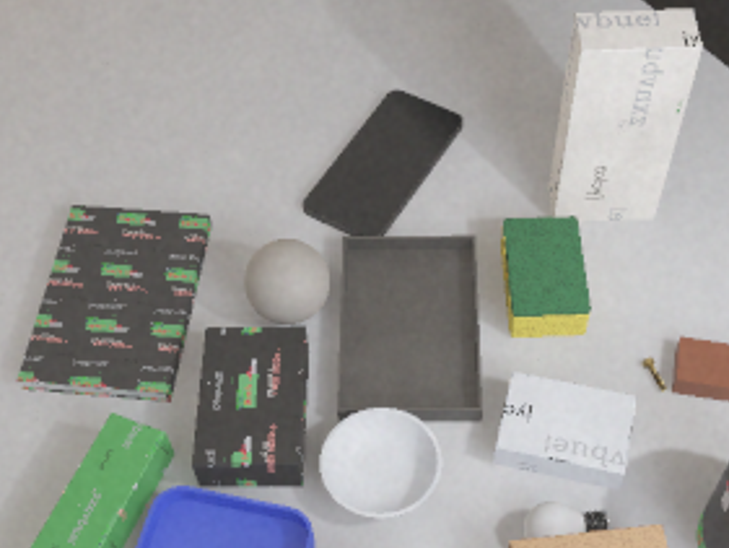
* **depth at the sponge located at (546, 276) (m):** 0.880
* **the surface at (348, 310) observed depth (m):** 0.909
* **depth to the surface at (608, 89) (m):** 0.831
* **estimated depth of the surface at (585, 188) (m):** 0.920
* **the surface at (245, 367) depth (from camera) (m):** 0.842
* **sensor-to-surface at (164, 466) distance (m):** 0.830
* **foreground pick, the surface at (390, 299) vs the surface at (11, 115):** surface at (390, 299)
